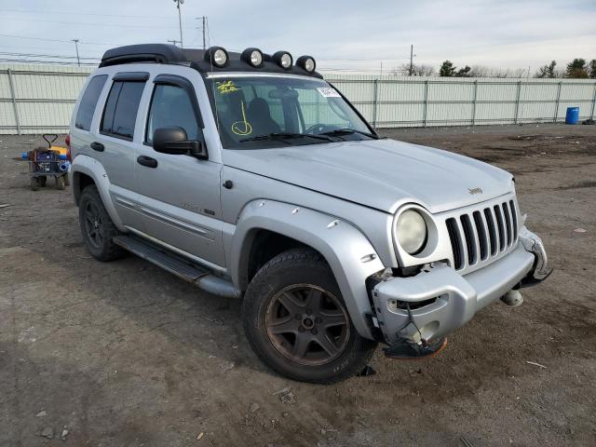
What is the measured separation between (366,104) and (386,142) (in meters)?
24.2

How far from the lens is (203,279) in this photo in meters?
3.58

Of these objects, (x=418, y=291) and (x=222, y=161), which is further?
(x=222, y=161)

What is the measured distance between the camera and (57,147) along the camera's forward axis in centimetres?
996

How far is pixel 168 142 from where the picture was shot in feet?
10.7

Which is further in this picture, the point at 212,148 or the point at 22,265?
the point at 22,265

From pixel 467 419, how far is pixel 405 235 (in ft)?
3.63

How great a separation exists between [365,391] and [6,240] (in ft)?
17.1

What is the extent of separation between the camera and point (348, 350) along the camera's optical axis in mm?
2822

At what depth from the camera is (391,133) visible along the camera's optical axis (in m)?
25.2

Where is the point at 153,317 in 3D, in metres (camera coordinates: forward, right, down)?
(3.95, -1.19, 0.77)

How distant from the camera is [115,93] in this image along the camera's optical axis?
15.3 ft

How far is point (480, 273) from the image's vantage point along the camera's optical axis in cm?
291

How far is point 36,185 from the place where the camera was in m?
9.45

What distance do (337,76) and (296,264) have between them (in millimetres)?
24721

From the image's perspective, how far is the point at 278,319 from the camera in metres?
3.07

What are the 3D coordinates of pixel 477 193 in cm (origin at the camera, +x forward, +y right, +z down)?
(304, 113, -19)

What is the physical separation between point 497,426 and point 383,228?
128 cm

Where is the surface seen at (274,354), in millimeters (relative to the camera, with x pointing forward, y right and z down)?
(3045, -151, 830)

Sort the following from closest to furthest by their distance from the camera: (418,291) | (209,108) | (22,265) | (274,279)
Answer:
(418,291)
(274,279)
(209,108)
(22,265)

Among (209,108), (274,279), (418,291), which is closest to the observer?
(418,291)

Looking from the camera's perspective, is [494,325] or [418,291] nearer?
[418,291]

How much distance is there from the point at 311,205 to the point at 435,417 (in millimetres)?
1395
